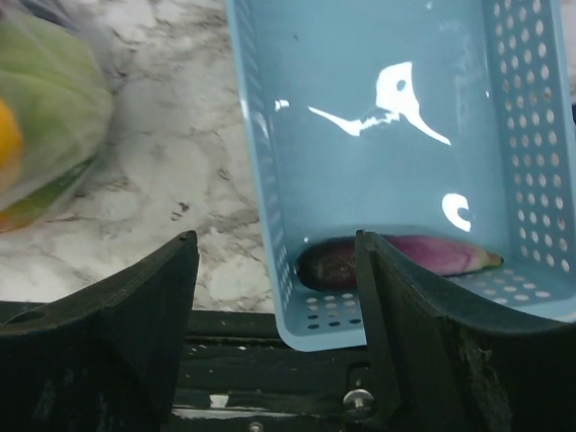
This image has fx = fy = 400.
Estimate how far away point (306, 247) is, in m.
0.35
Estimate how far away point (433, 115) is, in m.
0.34
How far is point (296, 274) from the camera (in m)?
0.33
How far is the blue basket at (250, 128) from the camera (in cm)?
25.8
